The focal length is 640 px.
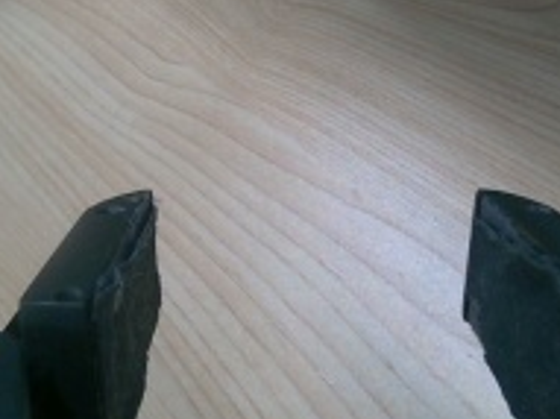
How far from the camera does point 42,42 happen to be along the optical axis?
30.7 cm

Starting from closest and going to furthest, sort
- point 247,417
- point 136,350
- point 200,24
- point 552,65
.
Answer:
point 136,350
point 247,417
point 552,65
point 200,24

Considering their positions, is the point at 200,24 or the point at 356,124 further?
the point at 200,24

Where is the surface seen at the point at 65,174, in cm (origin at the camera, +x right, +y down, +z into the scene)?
(-8.5, -1.4, 25.1)

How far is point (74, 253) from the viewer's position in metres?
0.078

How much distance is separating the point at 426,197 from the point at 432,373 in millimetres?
53

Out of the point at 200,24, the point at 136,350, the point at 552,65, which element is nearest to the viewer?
the point at 136,350

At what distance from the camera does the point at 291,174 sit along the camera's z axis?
0.213 m

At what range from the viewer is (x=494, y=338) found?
9.2cm

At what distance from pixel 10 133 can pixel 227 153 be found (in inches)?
4.48

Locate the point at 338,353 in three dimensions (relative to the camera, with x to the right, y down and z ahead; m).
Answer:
(0.016, 0.039, 0.175)

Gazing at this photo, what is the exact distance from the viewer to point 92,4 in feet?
1.015

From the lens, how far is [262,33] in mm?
254

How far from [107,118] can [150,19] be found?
0.186 ft

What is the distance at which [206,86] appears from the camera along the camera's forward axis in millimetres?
249

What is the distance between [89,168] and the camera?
0.817ft

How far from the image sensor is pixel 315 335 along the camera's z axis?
7.10 inches

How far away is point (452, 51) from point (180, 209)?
10.7 centimetres

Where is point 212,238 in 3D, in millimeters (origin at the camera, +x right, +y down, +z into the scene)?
(-22, 10, 210)

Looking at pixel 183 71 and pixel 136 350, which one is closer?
pixel 136 350

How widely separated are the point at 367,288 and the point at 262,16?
13.2 centimetres

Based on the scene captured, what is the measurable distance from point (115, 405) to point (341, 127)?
0.155m

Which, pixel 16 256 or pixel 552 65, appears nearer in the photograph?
pixel 552 65
